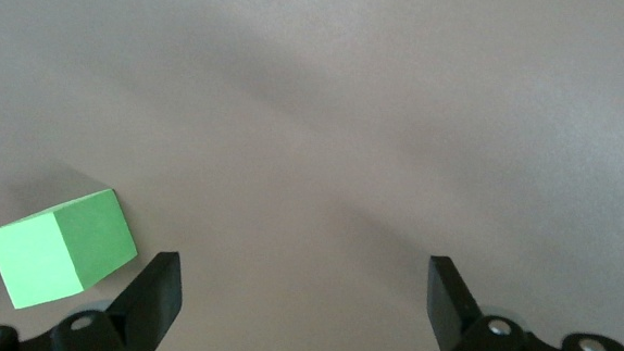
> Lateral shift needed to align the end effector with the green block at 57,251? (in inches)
Maybe 7 inches left.
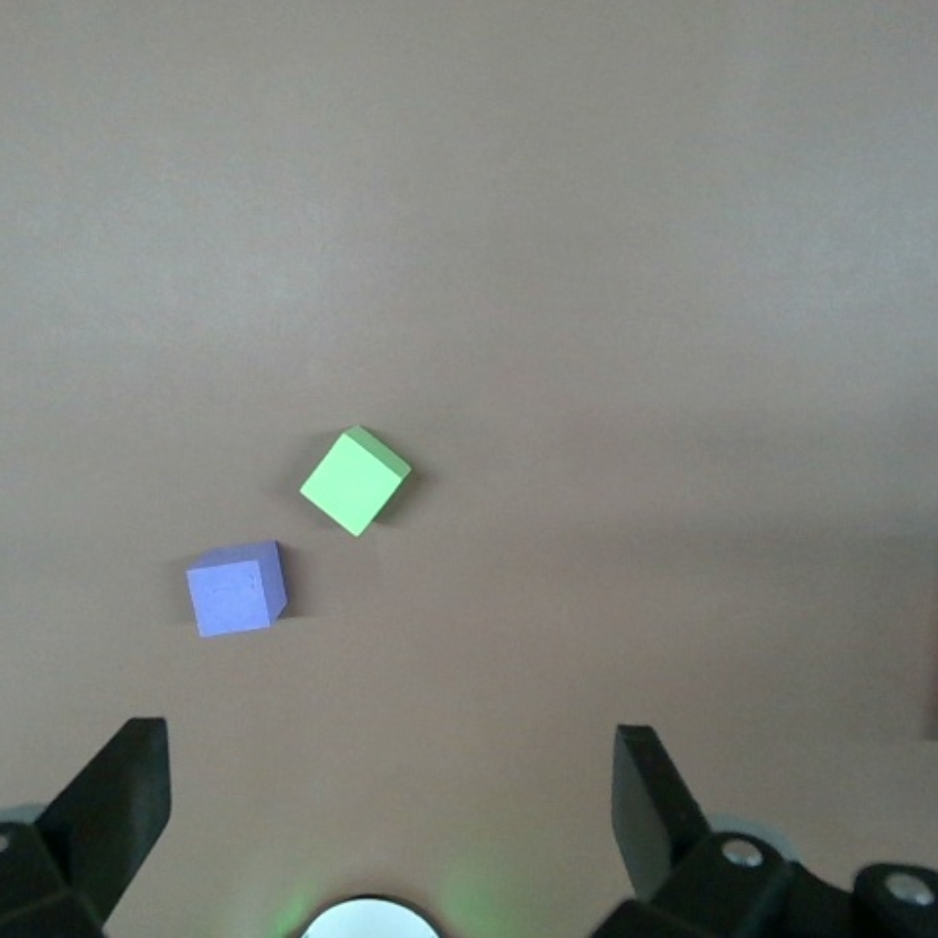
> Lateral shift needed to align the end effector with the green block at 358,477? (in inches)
Maybe 2 inches left.
